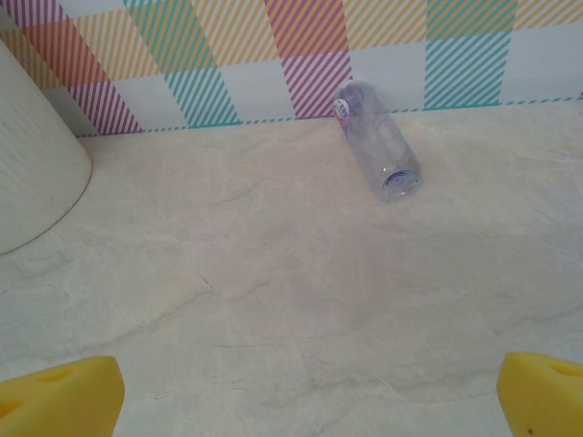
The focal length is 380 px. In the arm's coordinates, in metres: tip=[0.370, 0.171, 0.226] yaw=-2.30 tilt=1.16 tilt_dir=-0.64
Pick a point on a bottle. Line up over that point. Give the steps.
Bottle: at (387, 160)
Going straight down, the gripper lands: below the picture
Offset right in the picture: about 0.048 m
Offset up in the picture: about 0.253 m
Picture right, in the arm's axes = (cos(yaw), sin(yaw)) = (cos(-2.30), sin(-2.30)) = (-0.666, -0.746)
Picture up, in the arm's axes = (-sin(yaw), cos(yaw)) = (0.746, -0.666)
Move = offset right * picture right + offset up * picture up = 0.048 * (-0.666, -0.746) + 0.253 * (0.746, -0.666) = (0.157, -0.204) m
Goal = tip + move = (0.370, 0.171) + (0.157, -0.204) = (0.527, -0.033) m
Distance to move = sqrt(0.157^2 + (-0.204)^2) = 0.257 m
Lined up already (within 0.02 m)? 0.257 >= 0.02, so no
